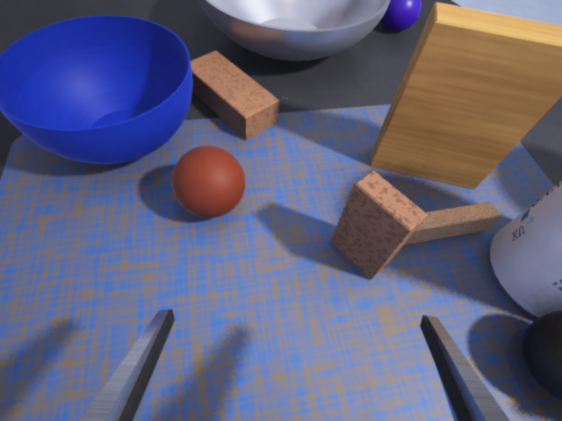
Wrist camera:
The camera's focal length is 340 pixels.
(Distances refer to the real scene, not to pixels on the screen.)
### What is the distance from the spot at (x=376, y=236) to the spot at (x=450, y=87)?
~92 mm

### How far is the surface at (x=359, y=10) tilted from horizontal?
~46 degrees

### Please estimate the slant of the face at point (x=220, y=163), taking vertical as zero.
~66 degrees

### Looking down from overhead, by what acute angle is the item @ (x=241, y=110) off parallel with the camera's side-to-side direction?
~48 degrees

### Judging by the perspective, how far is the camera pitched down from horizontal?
~57 degrees

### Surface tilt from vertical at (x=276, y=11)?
~60 degrees

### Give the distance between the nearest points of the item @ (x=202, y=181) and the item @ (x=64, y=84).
~18 mm

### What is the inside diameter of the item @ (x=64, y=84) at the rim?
~108 mm

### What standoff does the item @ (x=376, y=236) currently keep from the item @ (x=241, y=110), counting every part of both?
~99 mm

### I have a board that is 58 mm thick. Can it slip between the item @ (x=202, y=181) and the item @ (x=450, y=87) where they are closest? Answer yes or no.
Yes

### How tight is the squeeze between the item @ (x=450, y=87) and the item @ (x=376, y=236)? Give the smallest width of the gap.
~58 mm

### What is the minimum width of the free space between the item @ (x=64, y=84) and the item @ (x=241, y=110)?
~16 mm

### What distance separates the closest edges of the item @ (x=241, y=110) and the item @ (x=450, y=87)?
~75 mm

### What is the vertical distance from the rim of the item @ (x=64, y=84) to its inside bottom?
~54 mm

